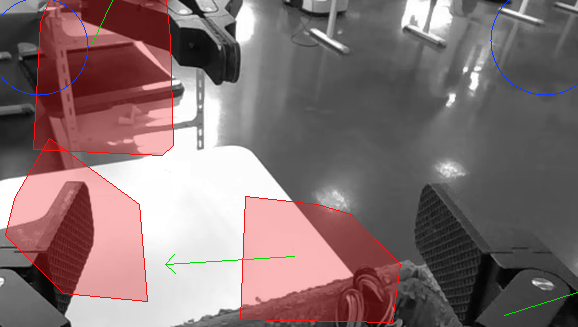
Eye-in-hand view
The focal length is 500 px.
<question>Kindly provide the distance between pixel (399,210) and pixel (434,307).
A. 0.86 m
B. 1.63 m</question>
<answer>B.</answer>
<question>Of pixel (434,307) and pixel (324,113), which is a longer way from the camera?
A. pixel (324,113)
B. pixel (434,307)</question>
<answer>A.</answer>
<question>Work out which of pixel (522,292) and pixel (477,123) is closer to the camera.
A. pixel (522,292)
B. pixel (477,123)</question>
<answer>A.</answer>
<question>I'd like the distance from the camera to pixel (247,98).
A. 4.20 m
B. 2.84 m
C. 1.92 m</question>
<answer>B.</answer>
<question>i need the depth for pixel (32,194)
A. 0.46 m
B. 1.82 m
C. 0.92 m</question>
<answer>C.</answer>
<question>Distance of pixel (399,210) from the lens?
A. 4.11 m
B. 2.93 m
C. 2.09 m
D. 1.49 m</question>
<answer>C.</answer>
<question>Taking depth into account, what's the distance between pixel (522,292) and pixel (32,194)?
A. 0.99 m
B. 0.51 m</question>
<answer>A.</answer>
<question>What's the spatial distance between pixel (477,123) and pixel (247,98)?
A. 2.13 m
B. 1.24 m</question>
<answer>B.</answer>
